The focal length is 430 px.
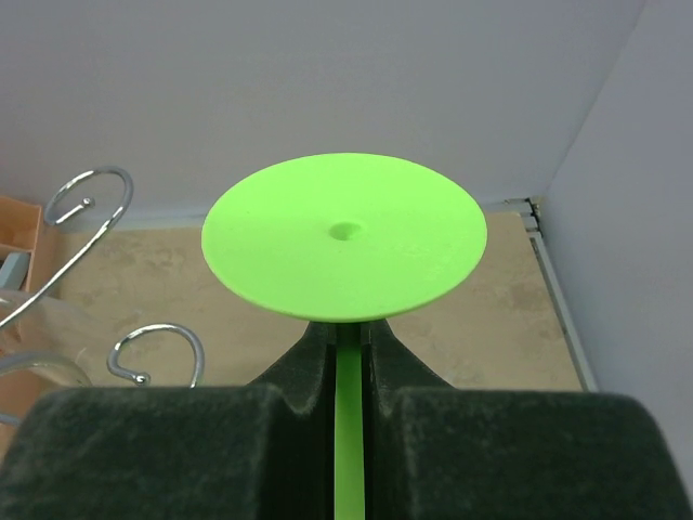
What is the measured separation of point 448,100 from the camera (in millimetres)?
524

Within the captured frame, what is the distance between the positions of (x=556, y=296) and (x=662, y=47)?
0.986 feet

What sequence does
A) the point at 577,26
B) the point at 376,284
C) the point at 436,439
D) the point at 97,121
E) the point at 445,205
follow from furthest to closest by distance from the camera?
the point at 97,121 → the point at 577,26 → the point at 445,205 → the point at 376,284 → the point at 436,439

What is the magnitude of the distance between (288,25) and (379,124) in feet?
0.536

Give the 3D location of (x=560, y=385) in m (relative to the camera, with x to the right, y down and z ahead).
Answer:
(0.243, 0.140, 0.495)

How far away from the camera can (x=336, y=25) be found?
44.3cm

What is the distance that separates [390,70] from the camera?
19.22 inches

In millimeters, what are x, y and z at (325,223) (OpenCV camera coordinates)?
(-7, -11, 112)

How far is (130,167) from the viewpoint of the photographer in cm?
57.9

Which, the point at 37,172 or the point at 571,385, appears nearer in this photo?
the point at 571,385

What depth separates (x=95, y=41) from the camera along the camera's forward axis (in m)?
0.441

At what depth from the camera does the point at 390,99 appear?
1.704 ft

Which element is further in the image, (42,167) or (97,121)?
(42,167)

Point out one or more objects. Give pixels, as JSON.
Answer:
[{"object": "rack", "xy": [162, 327]}]

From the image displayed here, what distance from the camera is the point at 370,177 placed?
0.128m

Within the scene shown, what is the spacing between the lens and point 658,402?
43.2cm

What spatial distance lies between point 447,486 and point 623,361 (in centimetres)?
55.4

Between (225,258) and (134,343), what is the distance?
50.3 centimetres
